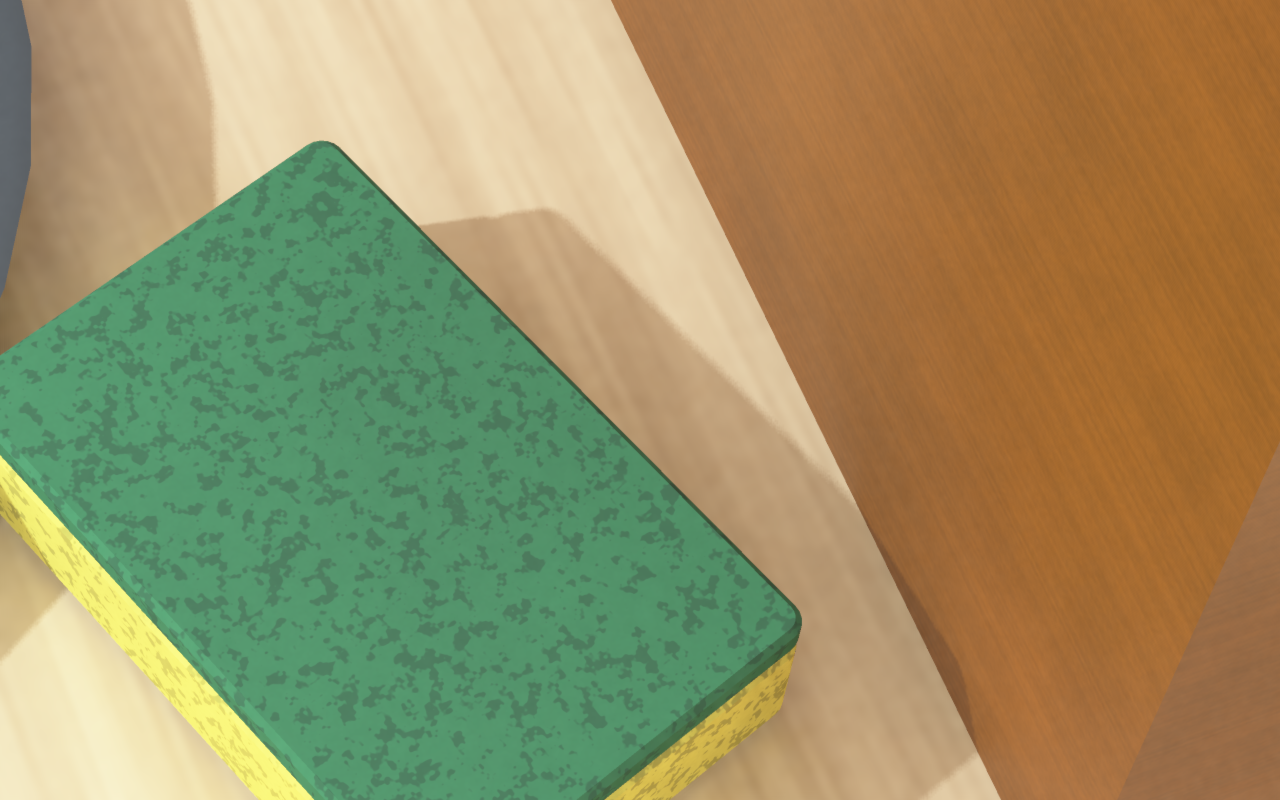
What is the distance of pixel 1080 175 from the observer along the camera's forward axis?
0.440 metres

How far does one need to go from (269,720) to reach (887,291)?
0.102 metres

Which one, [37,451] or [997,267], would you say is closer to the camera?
[997,267]

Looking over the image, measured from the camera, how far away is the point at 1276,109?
38.5 centimetres

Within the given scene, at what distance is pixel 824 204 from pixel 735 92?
0.031 metres

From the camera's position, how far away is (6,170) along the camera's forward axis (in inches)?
21.71

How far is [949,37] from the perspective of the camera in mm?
466

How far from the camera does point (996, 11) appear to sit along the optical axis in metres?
0.449

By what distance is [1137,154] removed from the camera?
422 millimetres

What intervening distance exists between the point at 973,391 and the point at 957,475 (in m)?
0.020

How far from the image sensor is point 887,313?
0.520m

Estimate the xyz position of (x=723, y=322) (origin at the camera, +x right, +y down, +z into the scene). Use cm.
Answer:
(1.3, -1.2, 57.4)

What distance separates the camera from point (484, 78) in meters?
0.593

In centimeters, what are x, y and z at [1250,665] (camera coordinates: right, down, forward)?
(7.5, 3.3, 46.8)

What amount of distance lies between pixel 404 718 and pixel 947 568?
0.080 m

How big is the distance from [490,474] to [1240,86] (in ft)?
0.537

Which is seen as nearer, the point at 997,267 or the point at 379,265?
the point at 997,267

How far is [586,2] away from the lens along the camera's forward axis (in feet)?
1.973

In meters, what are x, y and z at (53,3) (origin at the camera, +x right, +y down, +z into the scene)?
(-0.092, -0.062, 0.594)

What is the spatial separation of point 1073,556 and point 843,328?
72 mm
